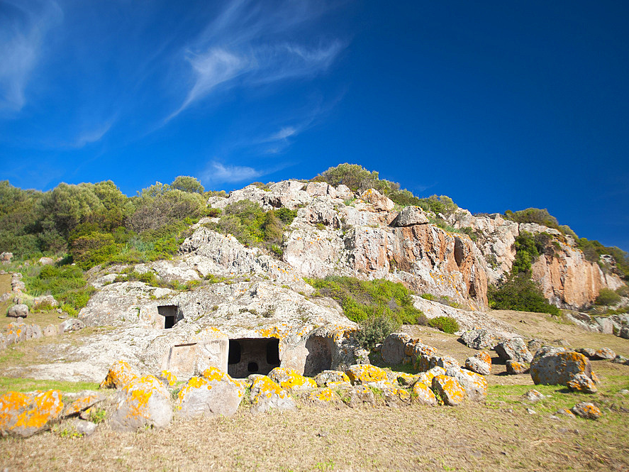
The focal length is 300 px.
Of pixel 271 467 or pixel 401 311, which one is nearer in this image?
pixel 271 467

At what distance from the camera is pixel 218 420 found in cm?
610

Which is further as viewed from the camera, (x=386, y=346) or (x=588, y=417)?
(x=386, y=346)

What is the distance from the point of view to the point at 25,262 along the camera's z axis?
89.1ft

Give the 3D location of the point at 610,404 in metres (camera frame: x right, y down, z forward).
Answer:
(6.25, 3.57, 6.32)

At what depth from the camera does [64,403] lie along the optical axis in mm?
5402

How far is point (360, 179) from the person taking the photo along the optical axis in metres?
47.1

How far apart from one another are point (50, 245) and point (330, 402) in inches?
1361

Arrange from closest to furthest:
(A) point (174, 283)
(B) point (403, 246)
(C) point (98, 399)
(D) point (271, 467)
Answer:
(D) point (271, 467) < (C) point (98, 399) < (A) point (174, 283) < (B) point (403, 246)

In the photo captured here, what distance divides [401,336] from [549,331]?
20.9 metres

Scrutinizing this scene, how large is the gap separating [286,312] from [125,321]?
887 centimetres

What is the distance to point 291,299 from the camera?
18362mm

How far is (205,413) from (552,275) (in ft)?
143

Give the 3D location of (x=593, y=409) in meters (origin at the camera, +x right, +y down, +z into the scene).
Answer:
(5.42, 3.37, 5.82)

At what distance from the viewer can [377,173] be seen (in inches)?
1961

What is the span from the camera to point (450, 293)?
2890cm

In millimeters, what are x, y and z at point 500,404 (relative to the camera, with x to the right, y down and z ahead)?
(4279, 3870, 6917)

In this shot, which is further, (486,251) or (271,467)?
(486,251)

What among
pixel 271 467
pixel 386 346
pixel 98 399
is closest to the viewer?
pixel 271 467

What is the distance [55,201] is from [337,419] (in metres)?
39.2

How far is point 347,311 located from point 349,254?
899 cm

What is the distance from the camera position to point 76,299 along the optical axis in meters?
18.3

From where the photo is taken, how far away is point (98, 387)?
7.86 m
